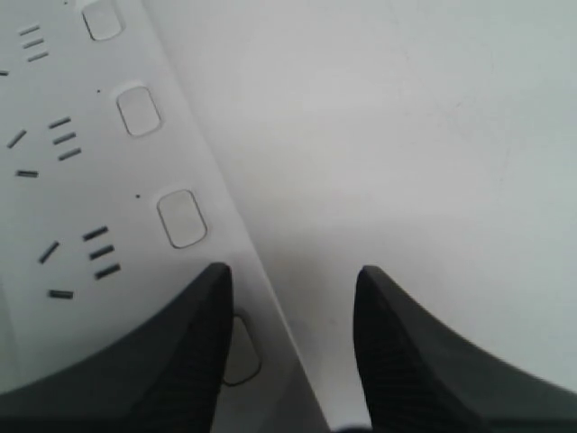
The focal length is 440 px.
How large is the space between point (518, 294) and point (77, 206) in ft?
0.45

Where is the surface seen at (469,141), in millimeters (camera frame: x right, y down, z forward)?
(63, -19, 156)

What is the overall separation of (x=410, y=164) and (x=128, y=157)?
93mm

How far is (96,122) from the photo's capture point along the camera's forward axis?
13.9 centimetres

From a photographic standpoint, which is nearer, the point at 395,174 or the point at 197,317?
the point at 197,317

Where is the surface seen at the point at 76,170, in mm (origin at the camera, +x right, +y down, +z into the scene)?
(-63, -7, 133)

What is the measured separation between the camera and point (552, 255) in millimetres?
143

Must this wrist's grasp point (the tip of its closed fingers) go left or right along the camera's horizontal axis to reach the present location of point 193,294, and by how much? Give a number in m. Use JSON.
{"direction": "left", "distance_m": 0.022}

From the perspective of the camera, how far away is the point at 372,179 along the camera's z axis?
0.504 feet

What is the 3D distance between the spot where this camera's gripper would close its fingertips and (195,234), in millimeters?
37

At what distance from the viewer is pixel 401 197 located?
0.497ft

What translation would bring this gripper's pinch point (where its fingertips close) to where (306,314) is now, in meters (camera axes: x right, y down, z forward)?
(0.004, 0.004, 0.022)

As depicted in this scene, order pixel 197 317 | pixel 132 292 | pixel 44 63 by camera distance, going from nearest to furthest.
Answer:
pixel 197 317 → pixel 132 292 → pixel 44 63

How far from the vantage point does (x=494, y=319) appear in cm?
13.9

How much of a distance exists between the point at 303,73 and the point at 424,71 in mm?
44

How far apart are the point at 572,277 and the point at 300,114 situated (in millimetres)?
103

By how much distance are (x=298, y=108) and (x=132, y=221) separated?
0.233 feet

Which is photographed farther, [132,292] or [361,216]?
[361,216]

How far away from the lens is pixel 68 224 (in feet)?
0.42

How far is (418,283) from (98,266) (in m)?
0.10

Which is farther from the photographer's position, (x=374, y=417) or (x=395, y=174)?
(x=395, y=174)

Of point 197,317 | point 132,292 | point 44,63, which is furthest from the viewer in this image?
point 44,63

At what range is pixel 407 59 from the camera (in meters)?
0.17

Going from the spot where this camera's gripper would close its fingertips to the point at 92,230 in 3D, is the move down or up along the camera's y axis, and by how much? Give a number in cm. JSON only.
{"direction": "up", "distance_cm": 2.4}

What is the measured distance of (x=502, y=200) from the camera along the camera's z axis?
5.88 inches

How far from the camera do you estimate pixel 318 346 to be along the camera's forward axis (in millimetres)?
139

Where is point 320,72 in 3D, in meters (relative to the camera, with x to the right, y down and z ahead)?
(0.012, -0.046, 0.166)
